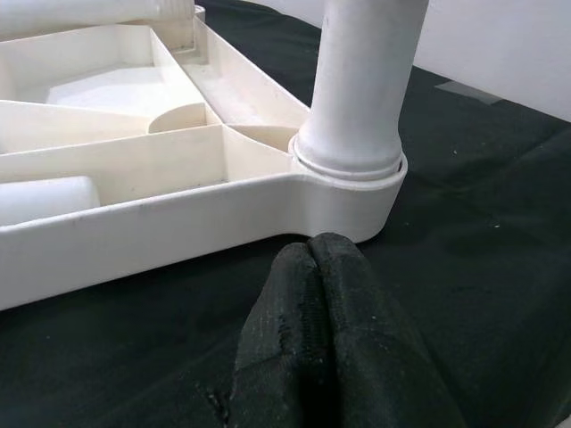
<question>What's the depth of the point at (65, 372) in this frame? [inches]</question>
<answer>about 5.2 inches</answer>
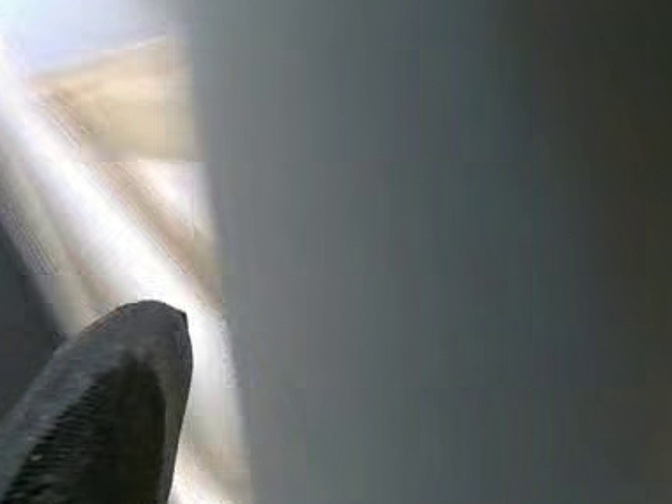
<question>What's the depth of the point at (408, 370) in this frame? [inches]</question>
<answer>about 2.6 inches</answer>
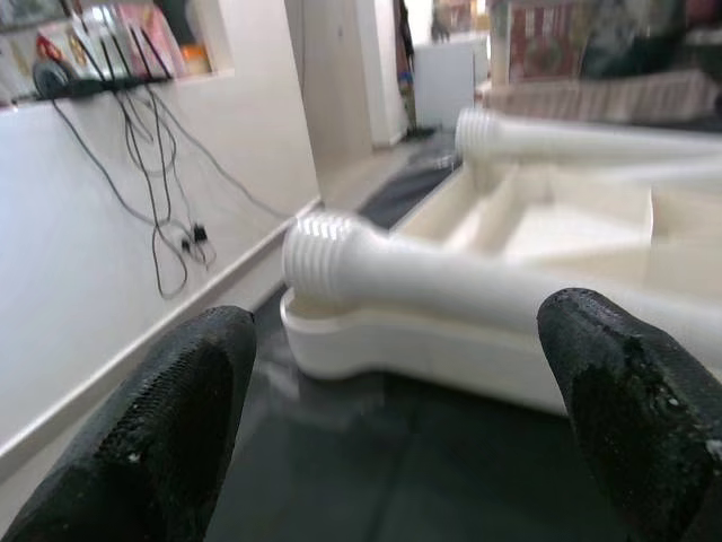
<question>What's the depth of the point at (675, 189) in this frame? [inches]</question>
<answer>about 12.5 inches</answer>
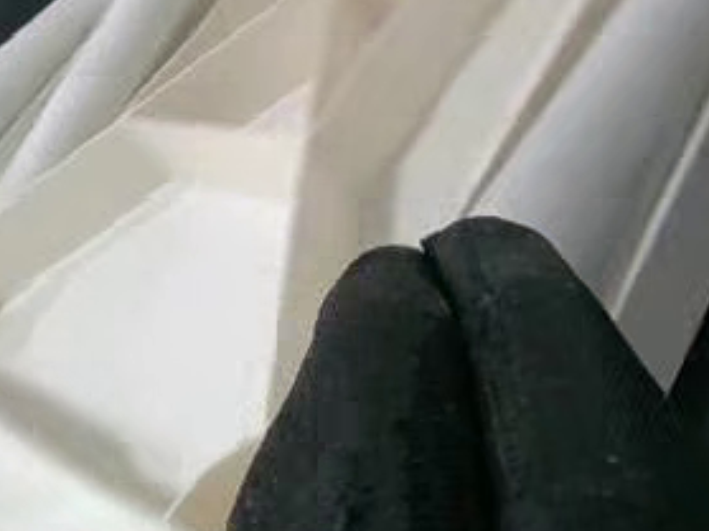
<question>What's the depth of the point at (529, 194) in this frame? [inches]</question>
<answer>about 7.7 inches</answer>
